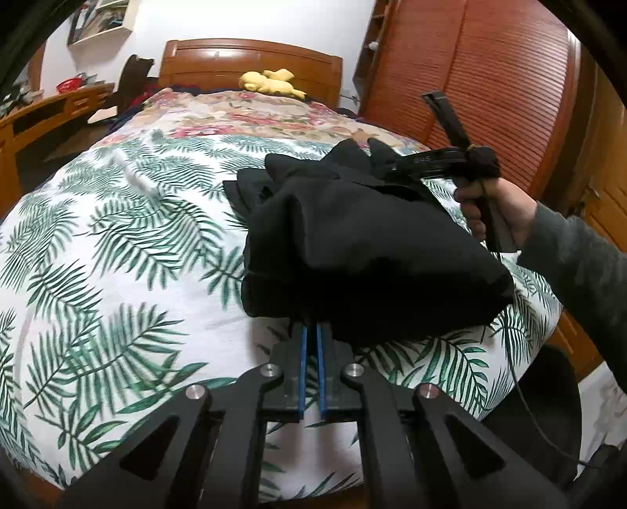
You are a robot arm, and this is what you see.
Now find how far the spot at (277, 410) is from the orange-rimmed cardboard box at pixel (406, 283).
not in the image
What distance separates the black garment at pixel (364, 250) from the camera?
12.5 cm
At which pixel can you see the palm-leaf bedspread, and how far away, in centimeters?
(117, 243), 18.8 cm
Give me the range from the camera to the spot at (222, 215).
28.1 cm
